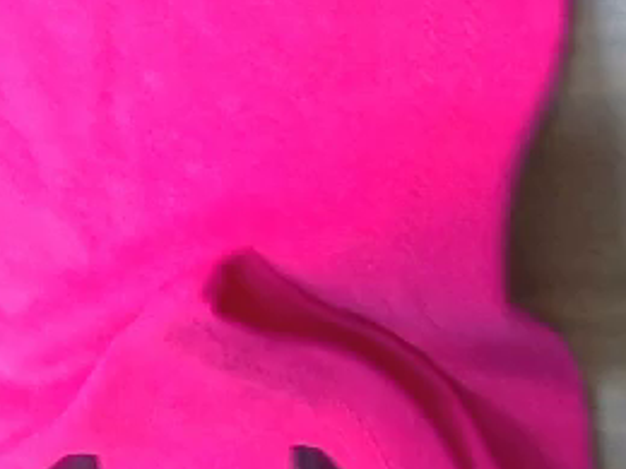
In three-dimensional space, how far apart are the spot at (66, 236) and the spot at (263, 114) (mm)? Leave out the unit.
60
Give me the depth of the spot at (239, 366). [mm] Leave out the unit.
179
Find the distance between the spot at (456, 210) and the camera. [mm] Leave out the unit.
160
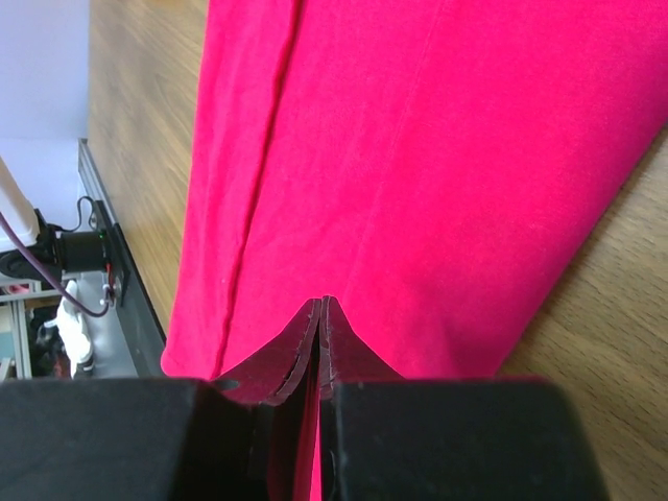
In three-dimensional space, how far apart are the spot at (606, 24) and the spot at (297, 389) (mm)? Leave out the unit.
118
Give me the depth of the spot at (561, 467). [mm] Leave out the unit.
29
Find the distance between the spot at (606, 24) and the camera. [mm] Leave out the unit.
105
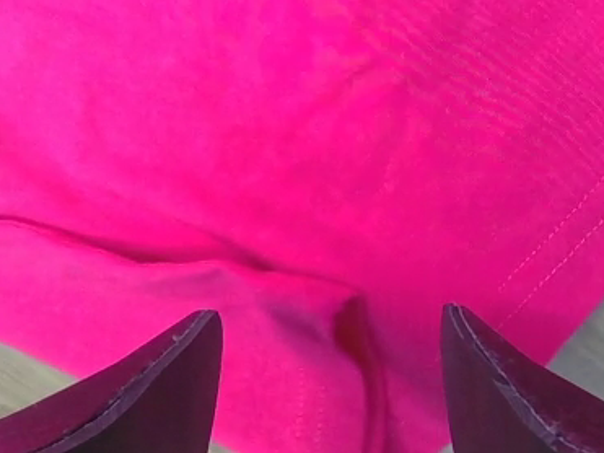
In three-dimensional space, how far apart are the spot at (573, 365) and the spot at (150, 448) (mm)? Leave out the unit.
122
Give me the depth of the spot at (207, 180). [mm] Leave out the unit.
190
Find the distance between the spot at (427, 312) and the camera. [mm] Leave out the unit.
180
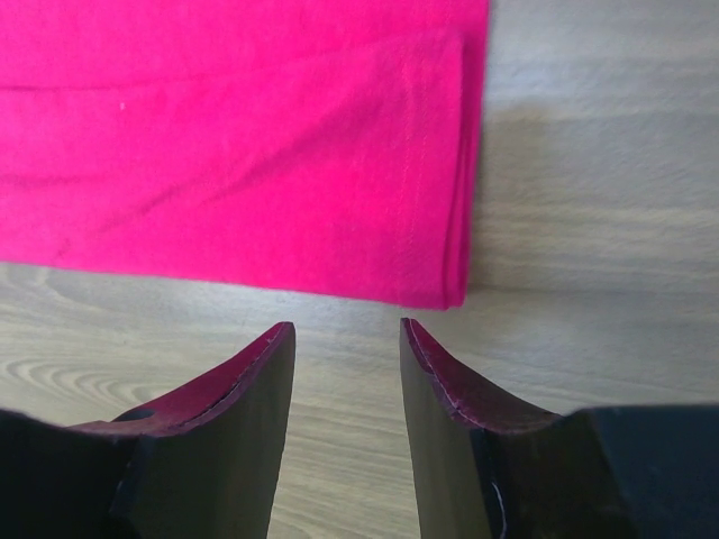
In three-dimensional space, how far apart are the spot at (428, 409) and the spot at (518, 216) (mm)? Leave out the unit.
118
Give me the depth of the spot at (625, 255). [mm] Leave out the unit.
169
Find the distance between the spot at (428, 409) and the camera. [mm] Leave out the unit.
81
